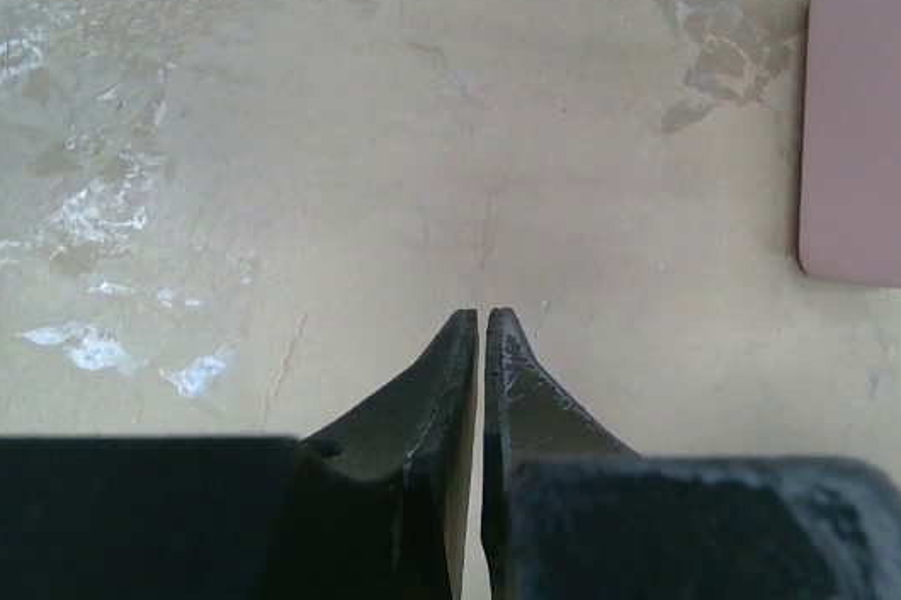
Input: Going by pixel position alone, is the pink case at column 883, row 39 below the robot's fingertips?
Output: no
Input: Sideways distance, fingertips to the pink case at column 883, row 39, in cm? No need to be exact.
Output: right: 18 cm
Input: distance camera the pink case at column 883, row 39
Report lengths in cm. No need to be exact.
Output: approx. 30 cm
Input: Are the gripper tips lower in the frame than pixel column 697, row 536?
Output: no
